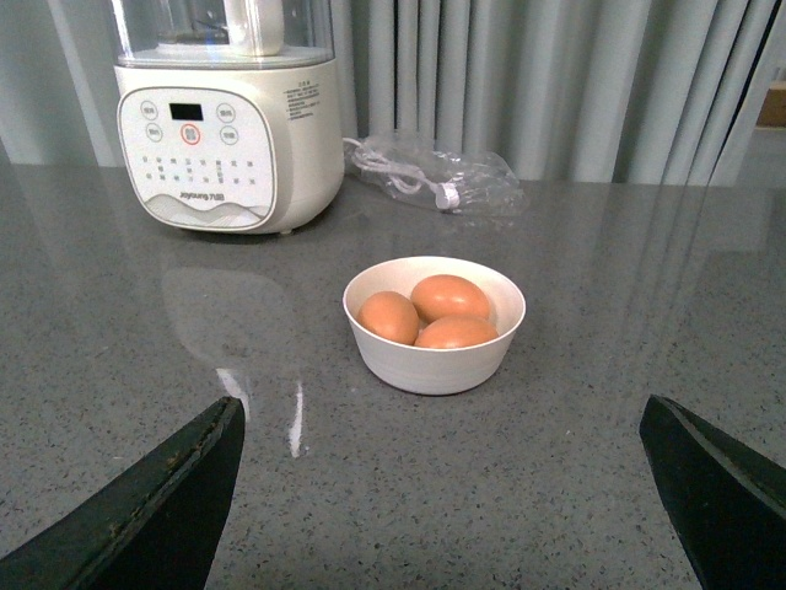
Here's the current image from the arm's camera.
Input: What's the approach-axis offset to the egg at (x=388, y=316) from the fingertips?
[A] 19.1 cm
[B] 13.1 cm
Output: [A] 19.1 cm
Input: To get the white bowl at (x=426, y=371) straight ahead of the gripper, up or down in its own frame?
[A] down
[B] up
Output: [A] down
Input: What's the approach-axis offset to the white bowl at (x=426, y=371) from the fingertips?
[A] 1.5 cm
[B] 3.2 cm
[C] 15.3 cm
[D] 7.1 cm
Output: [C] 15.3 cm
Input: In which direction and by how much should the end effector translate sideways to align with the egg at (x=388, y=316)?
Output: 1.2 cm left
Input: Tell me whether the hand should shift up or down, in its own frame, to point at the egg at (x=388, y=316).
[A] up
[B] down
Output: [B] down
